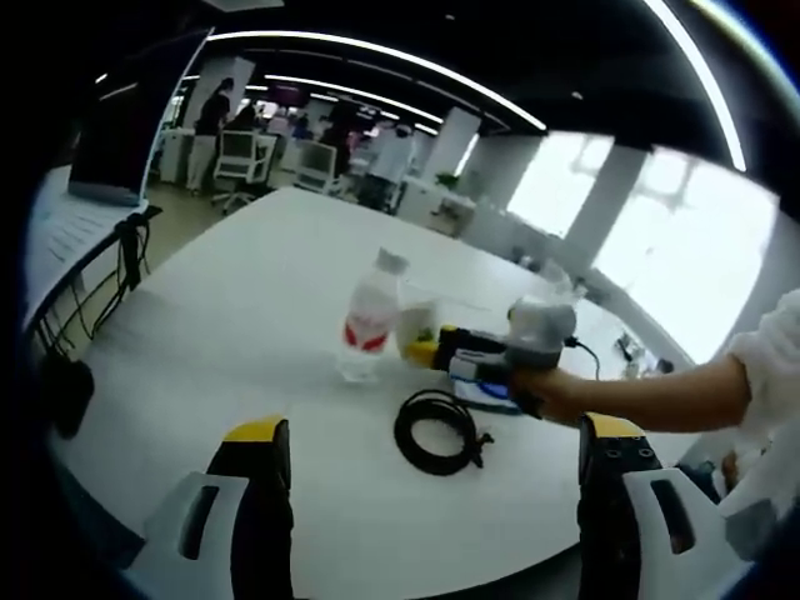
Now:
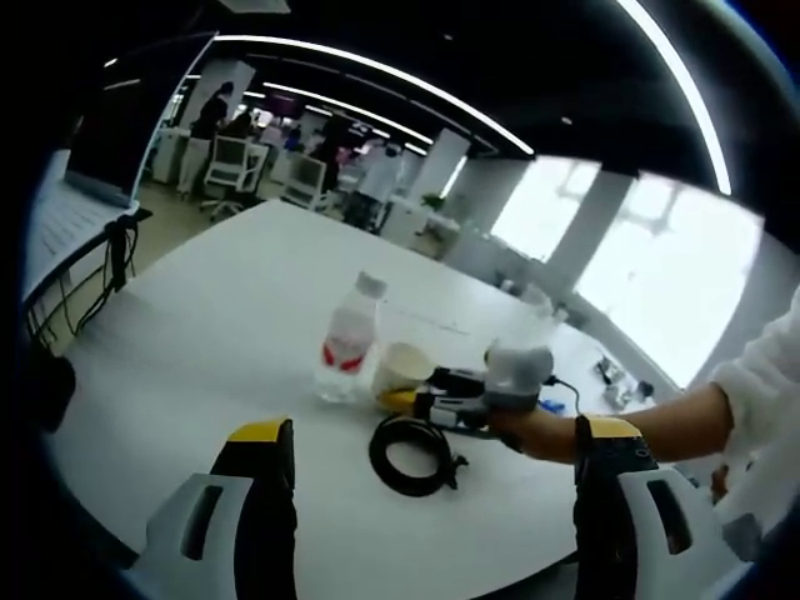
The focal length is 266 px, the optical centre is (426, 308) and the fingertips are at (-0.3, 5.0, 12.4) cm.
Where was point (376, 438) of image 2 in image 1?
[401, 416]
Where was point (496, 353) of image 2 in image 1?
[520, 308]
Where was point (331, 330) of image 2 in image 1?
[353, 309]
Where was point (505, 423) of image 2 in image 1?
[527, 383]
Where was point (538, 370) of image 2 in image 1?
[560, 327]
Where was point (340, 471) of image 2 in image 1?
[364, 452]
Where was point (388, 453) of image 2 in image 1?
[413, 431]
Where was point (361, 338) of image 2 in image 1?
[383, 316]
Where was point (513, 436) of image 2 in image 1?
[533, 399]
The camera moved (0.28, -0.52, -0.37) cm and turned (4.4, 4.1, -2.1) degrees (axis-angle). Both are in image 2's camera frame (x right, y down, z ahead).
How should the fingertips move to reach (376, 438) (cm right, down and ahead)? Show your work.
Match in image 1: (401, 416)
Lens distortion: small
Without the rotation = (401, 416) rotated by (-4.4, -4.1, 2.1) degrees = (376, 440)
Disparity in y = 440 - 438 = 2 px, too small to triangulate
Depth by eye ≈ 29.0 cm
Right of the camera ≈ -6.0 cm
Down from the camera ≈ 15.6 cm
Offset = (right, down, depth) - fingertips = (-6.0, 15.6, 29.0) - (-0.3, 5.0, 12.4) = (-5.7, 10.6, 16.6) cm
Between the fingers? no
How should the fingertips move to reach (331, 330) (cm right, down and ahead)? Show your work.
Match in image 1: (353, 309)
Lens distortion: small
Without the rotation = (353, 309) rotated by (-4.4, -4.1, 2.1) degrees = (331, 327)
Disparity in y = 327 - 330 = -3 px, too small to triangulate
Depth by eye ≈ 27.0 cm
Right of the camera ≈ -10.1 cm
Down from the camera ≈ 2.4 cm
Offset = (right, down, depth) - fingertips = (-10.1, 2.4, 27.0) - (-0.3, 5.0, 12.4) = (-9.8, -2.6, 14.6) cm
Between the fingers? no
